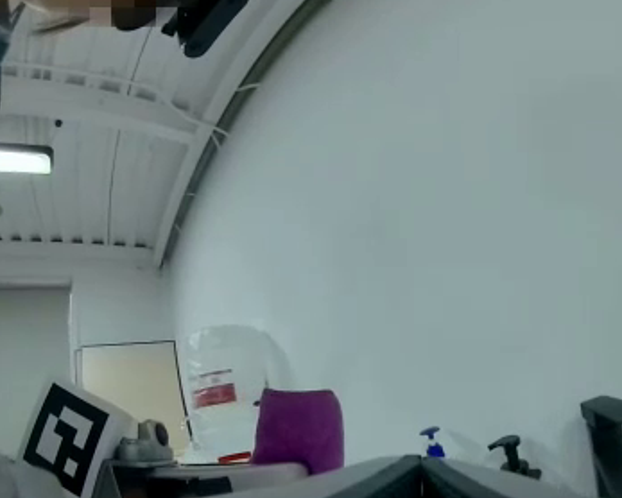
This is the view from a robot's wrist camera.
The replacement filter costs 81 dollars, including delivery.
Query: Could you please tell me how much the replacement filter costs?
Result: The replacement filter costs 81 dollars.
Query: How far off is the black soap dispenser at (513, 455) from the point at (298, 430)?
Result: 13.6 in
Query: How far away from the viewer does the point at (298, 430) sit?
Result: 6.6 in
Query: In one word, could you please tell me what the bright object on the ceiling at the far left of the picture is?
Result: Light
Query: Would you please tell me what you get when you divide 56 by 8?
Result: It is seven.
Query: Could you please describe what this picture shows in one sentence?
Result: The picture shows a room with a large pale wall and a white ceiling, with a purple object, a black-and-white square marker, a clear plastic bag and two pump tops along the bottom.
